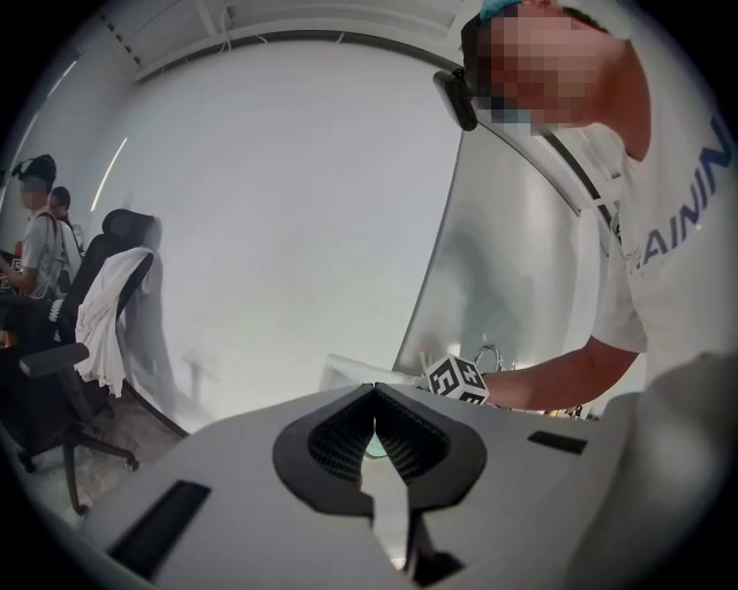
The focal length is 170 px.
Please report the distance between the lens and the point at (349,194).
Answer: 0.555 m.
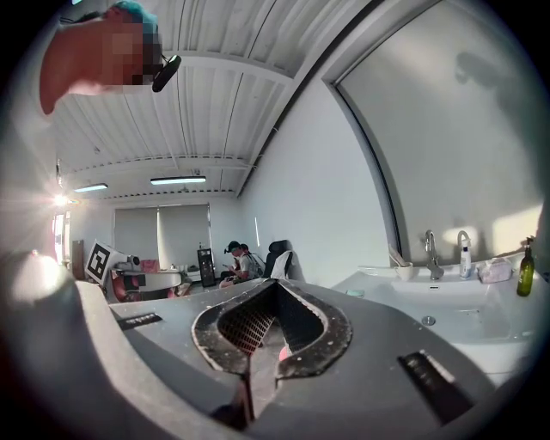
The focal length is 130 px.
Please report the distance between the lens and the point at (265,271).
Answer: 1.780 m.
